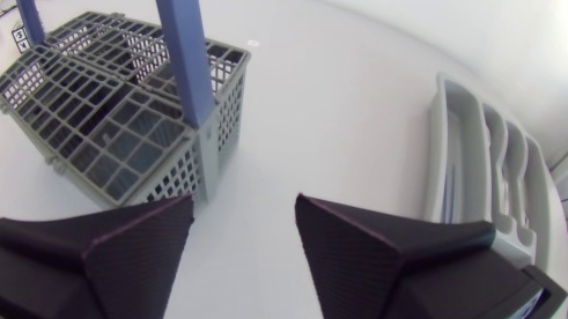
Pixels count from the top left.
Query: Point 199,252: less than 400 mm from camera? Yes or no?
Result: Yes
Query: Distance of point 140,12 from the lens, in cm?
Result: 41 cm
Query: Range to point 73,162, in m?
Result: 0.11 m
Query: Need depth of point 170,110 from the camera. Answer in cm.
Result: 14 cm
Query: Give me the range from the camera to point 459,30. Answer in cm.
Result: 48 cm
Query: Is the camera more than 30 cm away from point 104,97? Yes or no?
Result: No
